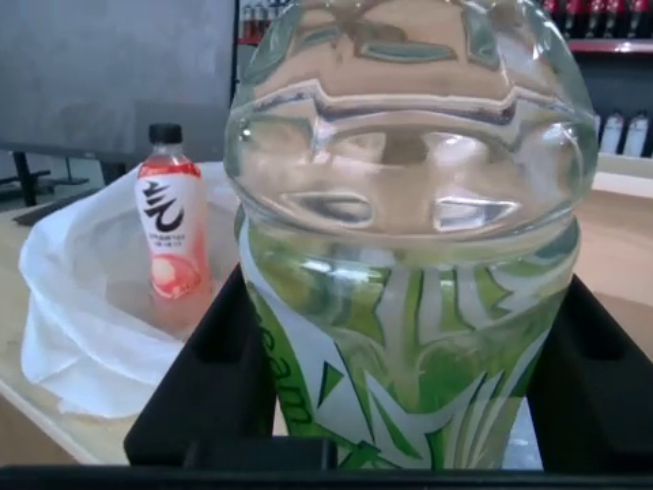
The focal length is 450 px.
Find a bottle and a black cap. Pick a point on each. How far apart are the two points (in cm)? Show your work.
Bottle: pixel (169, 188), depth ≈ 42.3 cm
Black cap: pixel (166, 131), depth ≈ 42.6 cm
Offset across the image ≈ 5.5 cm
Depth offset = 42.6 - 42.3 = 0.3 cm
Distance = √(offset across the image² + depth offset²) = √(5.5² + 0.3²) = 5.5 cm
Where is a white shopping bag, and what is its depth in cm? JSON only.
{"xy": [97, 358], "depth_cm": 38.4}
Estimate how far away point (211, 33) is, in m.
0.690
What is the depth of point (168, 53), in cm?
71.6
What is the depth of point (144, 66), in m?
0.730
